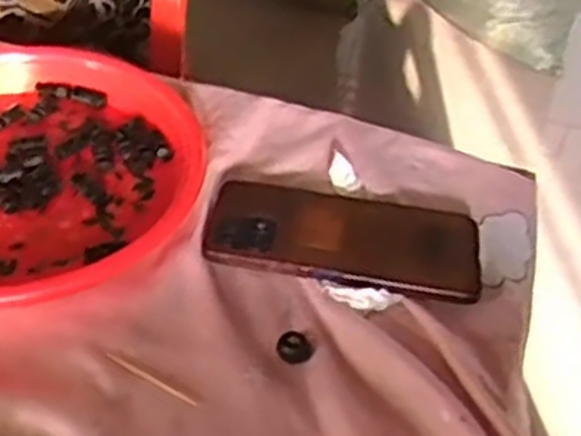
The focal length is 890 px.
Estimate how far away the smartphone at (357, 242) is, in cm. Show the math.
Edge pixels: (206, 217), (479, 262)
Physical size across the view ~ 17.1 cm
Size in the image = sqrt((479 - 206)**2 + (262 - 217)**2) = 277 px
Depth = focal length * physical size / size in the image = 890 * 17.1 / 277 = 54.9 cm
